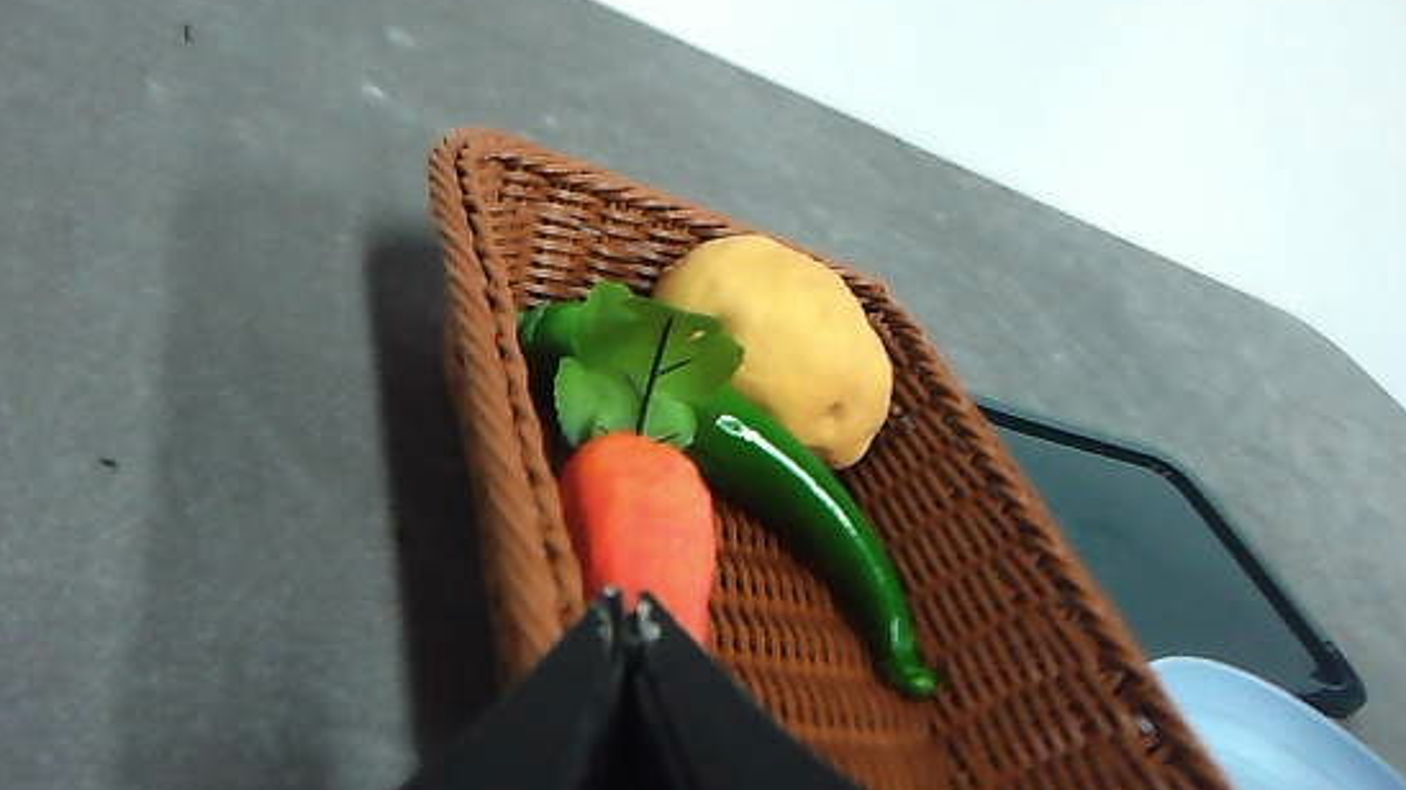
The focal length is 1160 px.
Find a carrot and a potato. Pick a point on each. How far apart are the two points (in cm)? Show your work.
Carrot: pixel (642, 516), depth ≈ 28.3 cm
Potato: pixel (786, 342), depth ≈ 36.8 cm
Difference in the image plane ≈ 6.6 cm
Depth difference = 36.8 - 28.3 = 8.5 cm
Distance = √(difference in the image plane² + depth difference²) = √(6.6² + 8.5²) = 10.8 cm
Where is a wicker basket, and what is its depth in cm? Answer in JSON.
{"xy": [1019, 678], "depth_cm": 33.6}
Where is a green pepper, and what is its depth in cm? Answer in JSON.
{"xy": [812, 511], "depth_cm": 35.7}
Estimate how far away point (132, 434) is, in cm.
28.9
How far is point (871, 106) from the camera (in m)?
0.893
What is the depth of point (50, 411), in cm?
28.1
